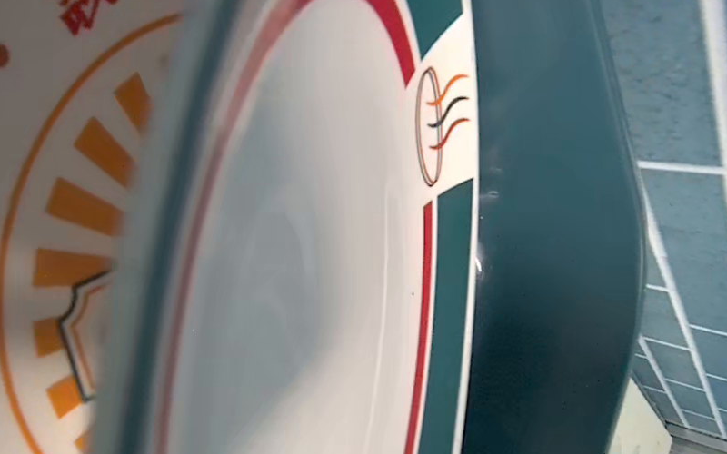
The camera sees pixel x=23, y=206 at a depth of 10.4 centimeters.
In camera coordinates, pixel x=448, y=362 has a depth of 20.8 centimeters.
The distance between the lens and pixel x=64, y=91 is 10.8 centimeters.
